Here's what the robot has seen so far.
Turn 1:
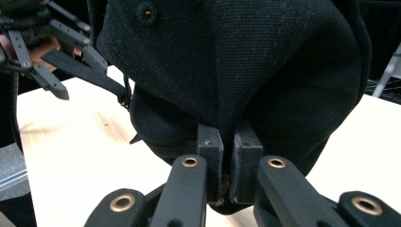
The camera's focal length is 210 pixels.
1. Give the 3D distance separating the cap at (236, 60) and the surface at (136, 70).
41 mm
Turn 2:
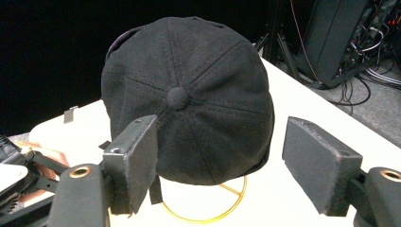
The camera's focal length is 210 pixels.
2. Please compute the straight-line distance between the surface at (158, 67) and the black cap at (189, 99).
34 mm
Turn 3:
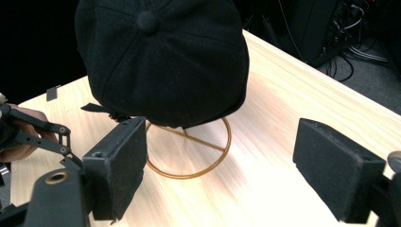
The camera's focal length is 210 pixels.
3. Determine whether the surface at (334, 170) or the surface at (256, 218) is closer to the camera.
the surface at (334, 170)
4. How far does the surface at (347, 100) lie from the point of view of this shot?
375 mm
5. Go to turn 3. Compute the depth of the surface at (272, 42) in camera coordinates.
1490 mm
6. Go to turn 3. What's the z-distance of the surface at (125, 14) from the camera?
155 mm
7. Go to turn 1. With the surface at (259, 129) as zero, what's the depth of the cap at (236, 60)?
-32 mm
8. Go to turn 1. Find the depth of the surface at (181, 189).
58 mm
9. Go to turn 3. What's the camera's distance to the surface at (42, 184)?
56 mm
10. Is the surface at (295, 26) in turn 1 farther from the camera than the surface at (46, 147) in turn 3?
no
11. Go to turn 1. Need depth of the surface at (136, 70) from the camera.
85 mm
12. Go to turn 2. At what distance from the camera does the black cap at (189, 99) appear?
153 mm
